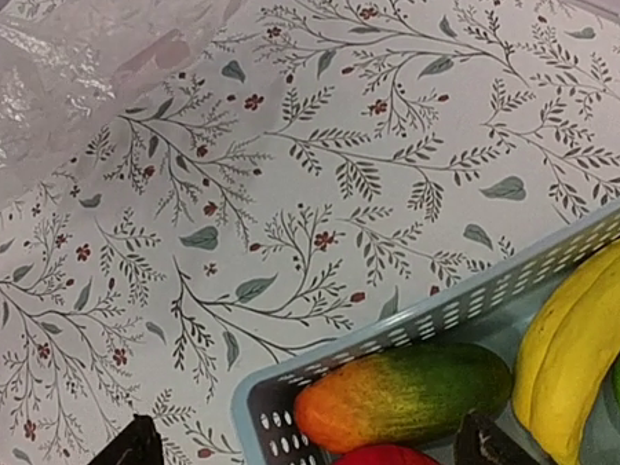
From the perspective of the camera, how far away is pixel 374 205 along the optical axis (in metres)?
0.324

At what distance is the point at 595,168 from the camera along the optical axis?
0.940 feet

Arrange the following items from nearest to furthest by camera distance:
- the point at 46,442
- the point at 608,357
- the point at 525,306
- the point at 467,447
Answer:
the point at 467,447 → the point at 608,357 → the point at 525,306 → the point at 46,442

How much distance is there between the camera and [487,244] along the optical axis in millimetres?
293

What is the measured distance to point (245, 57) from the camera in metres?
0.407

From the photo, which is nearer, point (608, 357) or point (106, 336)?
point (608, 357)

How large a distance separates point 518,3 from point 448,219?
0.216 meters

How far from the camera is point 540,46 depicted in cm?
33.0

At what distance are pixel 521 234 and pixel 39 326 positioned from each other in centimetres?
39.9

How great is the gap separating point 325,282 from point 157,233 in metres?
0.146

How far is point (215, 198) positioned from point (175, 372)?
0.136m

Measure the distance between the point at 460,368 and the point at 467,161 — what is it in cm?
15.5

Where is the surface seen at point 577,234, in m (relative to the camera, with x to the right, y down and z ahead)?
(0.130, 0.003, 0.203)

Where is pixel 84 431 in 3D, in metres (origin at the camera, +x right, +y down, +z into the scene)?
(-0.178, 0.162, 0.323)

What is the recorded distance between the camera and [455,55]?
1.143 ft

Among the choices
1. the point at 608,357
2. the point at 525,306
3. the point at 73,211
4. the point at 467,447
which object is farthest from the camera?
the point at 73,211

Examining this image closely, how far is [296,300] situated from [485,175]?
6.14 inches

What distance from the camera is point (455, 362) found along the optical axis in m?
0.224

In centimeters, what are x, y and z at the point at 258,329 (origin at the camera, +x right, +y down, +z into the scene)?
(-3.5, 6.7, 31.7)

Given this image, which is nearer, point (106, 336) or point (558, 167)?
point (558, 167)

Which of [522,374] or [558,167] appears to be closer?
[522,374]

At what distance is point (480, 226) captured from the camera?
0.298 meters

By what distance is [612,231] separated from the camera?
232 mm
